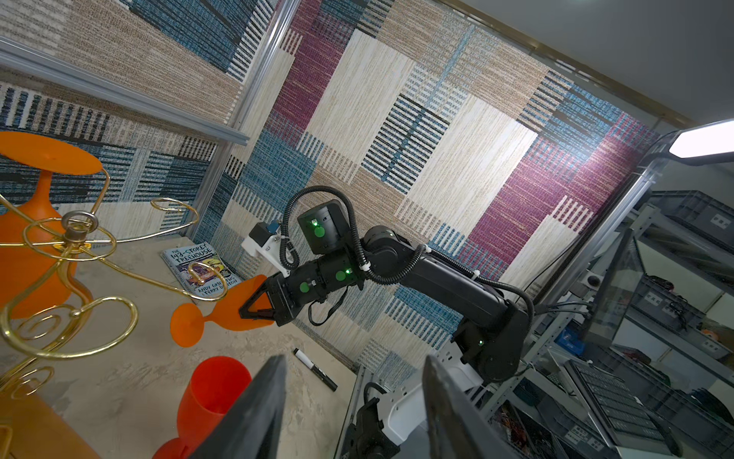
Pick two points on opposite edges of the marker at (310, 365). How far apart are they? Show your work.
Physical span: about 14.5 cm
Edges: (294, 349), (336, 389)
Apparent span = sqrt((336 - 294)^2 + (389 - 349)^2) = 58 px
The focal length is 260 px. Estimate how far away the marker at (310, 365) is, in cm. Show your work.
Distance = focal length * physical span / apparent span = 260 * 14.5 / 58 = 65.0 cm
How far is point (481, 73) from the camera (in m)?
0.661
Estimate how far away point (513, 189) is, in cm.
67.9
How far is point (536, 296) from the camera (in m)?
0.687
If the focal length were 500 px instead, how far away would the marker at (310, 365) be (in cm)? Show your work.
Distance = focal length * physical span / apparent span = 500 * 14.5 / 58 = 125.0 cm
